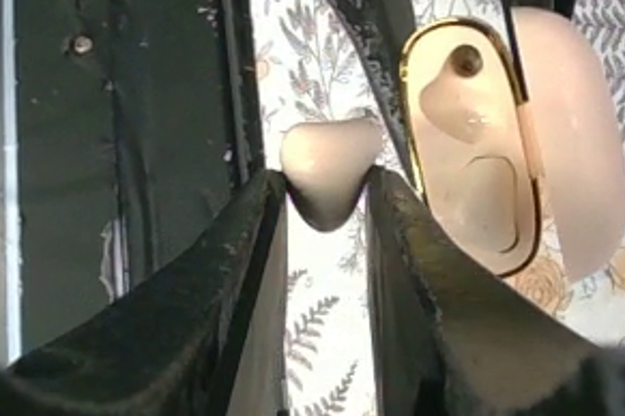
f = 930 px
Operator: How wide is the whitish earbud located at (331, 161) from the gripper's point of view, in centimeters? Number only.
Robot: 1.2
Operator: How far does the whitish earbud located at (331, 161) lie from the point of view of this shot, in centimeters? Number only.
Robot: 14.1
